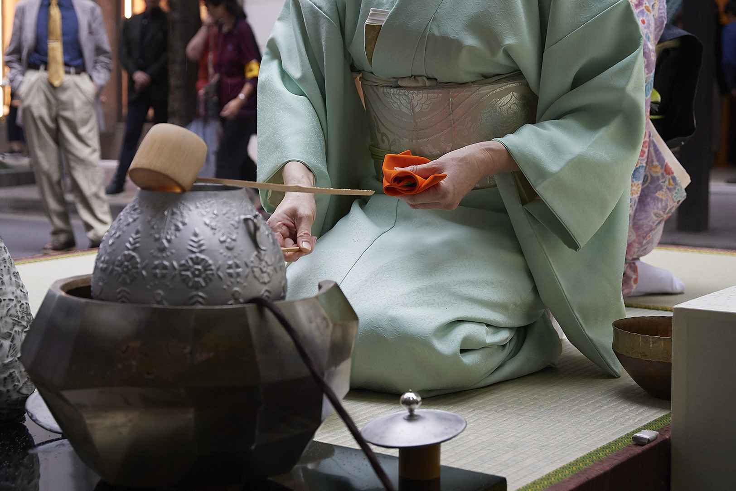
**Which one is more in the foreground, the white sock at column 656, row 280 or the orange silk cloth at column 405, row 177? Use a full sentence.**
Depth-wise, of the white sock at column 656, row 280 and the orange silk cloth at column 405, row 177, the nearer is the orange silk cloth.

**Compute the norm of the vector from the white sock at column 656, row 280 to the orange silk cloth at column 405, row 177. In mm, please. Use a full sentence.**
The distance from the white sock at column 656, row 280 to the orange silk cloth at column 405, row 177 is 1077 mm.

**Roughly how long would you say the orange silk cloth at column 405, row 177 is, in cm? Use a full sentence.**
The length of the orange silk cloth at column 405, row 177 is about 9.4 cm.

